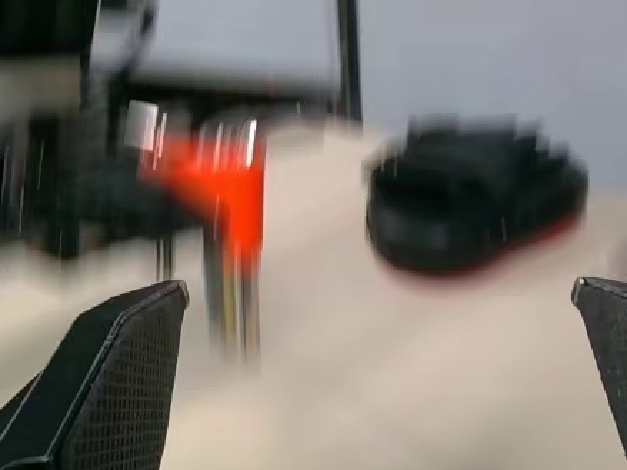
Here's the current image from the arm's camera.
Estimate depth: the surface at (206, 205). Give it in centimeters. Number only.
15

Farther one, the surface at (212, 175) or the surface at (176, 340)?
surface at (212, 175)

What depth does the camera see the surface at (120, 76) at? Give it in centimeters. Number only.
21

quick q: the surface at (220, 169) farther from cam than the surface at (44, 239)? Reply YES or NO.
NO

Tell me how far it is between the surface at (44, 239) and the surface at (206, 205). Give it in centimeters. Number only.
6

What distance is the surface at (102, 205) from the camera at? Give it in centimeters. Number only.
16

how far apart the surface at (212, 175) and the surface at (176, 340)
Give it in centimeters. Number only.
6

